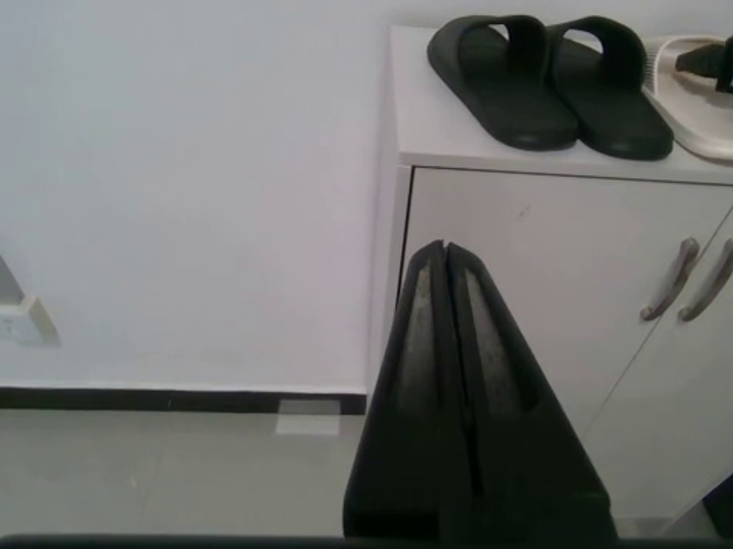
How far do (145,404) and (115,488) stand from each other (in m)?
0.128

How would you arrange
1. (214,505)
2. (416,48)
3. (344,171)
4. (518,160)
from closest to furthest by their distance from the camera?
(518,160)
(416,48)
(344,171)
(214,505)

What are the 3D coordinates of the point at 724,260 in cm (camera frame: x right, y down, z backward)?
(25.1, -1.0, -32.9)

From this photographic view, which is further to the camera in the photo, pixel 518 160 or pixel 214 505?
pixel 214 505

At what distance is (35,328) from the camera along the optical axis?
0.698 meters

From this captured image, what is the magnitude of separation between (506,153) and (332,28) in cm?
27.5

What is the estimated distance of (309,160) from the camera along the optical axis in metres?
0.552

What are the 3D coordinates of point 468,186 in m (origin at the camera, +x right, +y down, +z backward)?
(0.061, -0.053, -0.296)

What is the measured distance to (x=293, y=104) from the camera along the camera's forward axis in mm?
518

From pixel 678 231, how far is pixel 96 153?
0.558m

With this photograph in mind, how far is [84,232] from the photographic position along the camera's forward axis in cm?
61.9

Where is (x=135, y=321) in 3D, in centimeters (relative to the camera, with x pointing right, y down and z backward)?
(-32.1, 6.5, -71.7)

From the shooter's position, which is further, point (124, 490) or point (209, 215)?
point (124, 490)

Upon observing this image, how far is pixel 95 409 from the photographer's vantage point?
2.752 feet

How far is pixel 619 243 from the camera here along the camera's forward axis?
12.92 inches

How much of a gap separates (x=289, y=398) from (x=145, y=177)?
0.425m

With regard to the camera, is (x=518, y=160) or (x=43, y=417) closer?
(x=518, y=160)

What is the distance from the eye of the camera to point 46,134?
0.541 metres

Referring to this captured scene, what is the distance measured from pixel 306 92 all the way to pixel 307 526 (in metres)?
0.605

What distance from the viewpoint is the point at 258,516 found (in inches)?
29.64

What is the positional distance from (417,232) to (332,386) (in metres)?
0.554

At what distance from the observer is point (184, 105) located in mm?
522

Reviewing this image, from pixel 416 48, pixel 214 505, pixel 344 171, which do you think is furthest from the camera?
pixel 214 505
